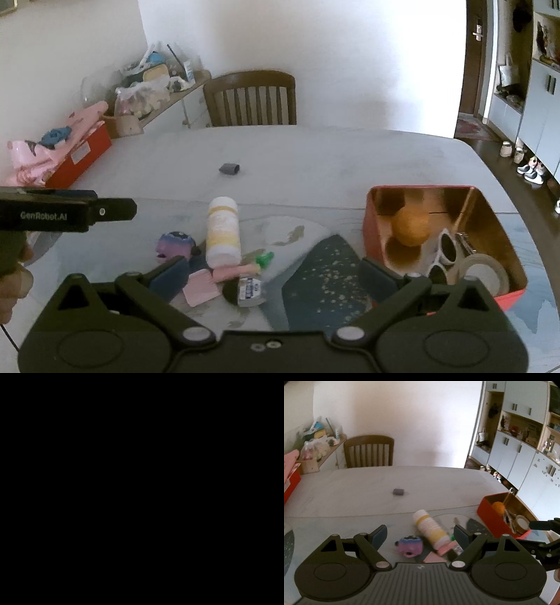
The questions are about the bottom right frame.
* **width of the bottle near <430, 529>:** 4.4cm
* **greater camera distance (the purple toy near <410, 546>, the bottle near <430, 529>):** the bottle
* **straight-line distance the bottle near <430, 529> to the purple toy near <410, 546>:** 6.8cm
